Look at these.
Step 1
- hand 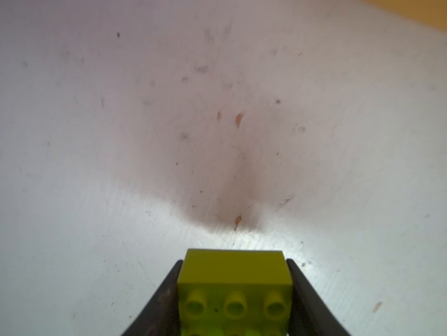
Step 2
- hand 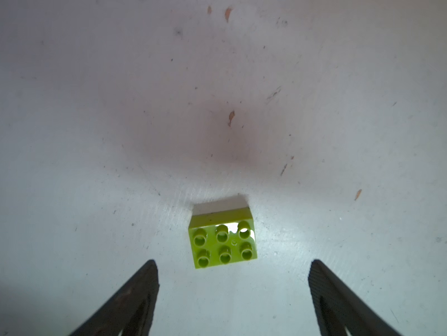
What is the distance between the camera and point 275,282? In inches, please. 6.7 in.
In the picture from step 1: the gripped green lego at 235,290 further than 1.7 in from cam Yes.
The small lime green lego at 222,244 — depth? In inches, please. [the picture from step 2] 5.5 in.
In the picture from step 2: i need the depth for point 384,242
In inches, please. 6.4 in.
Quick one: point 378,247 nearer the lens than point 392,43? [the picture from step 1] No.
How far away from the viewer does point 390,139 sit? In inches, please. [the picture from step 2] 5.7 in.
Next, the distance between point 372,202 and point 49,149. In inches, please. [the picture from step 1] 8.4 in.
